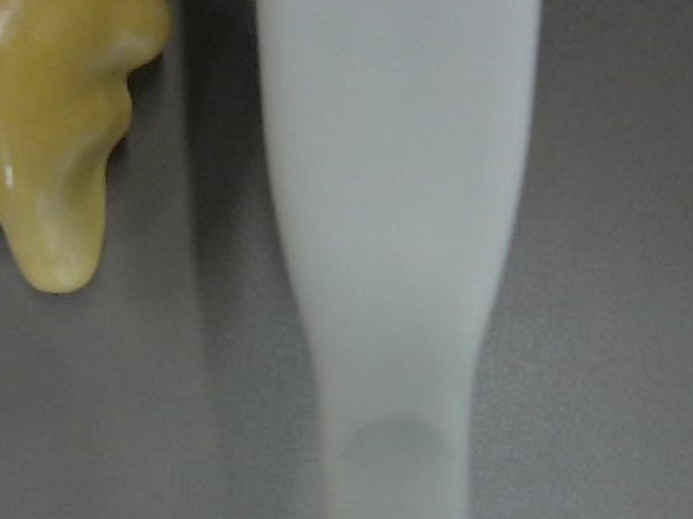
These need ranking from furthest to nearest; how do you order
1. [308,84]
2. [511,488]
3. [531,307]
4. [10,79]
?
[511,488] > [531,307] > [10,79] > [308,84]

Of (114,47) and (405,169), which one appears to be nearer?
(405,169)

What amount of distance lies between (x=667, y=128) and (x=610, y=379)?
0.07 metres

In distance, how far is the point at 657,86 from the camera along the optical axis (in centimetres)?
18.8

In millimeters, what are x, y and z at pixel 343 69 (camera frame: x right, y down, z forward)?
(0, -24, 100)

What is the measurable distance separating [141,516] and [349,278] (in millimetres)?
154

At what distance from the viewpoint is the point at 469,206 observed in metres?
0.11

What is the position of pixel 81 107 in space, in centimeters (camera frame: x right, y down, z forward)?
(-5.5, -3.1, 15.8)

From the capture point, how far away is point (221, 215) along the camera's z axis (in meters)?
0.19

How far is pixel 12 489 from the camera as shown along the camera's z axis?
220 mm

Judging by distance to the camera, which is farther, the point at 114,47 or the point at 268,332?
the point at 268,332

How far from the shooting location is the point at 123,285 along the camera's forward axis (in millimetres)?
198

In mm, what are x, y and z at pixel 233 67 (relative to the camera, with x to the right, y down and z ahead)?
(-26, -44, 178)

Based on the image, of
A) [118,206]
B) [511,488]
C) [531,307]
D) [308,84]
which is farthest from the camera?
[511,488]

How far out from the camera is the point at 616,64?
18.5cm

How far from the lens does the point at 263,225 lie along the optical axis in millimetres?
194

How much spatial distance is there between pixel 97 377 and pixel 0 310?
3.1 cm

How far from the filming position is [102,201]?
178 mm

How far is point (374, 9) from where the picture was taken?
9.7cm

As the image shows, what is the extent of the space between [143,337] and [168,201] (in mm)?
39

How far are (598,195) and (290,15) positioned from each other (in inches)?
4.78

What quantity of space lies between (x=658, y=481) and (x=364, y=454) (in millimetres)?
158

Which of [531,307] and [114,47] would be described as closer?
[114,47]
